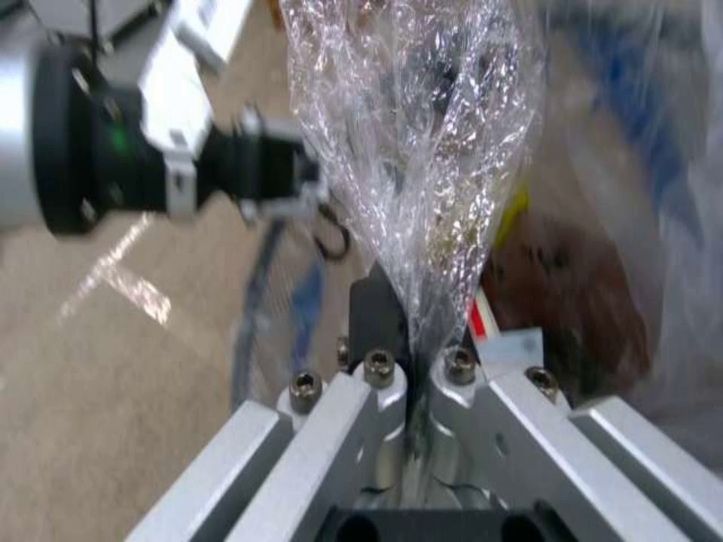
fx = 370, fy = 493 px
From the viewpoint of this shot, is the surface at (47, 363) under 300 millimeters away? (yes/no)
no

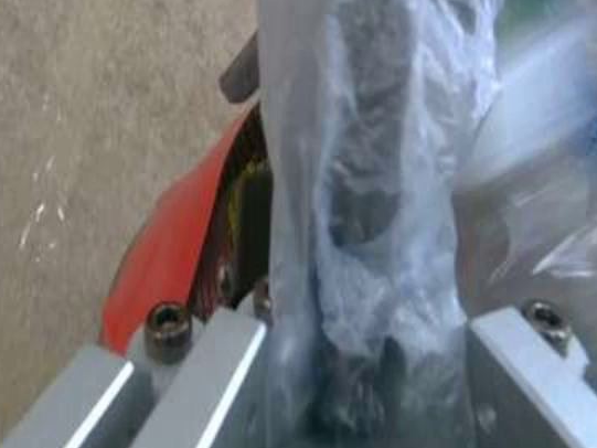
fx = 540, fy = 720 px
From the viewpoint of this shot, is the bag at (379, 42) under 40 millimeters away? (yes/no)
no

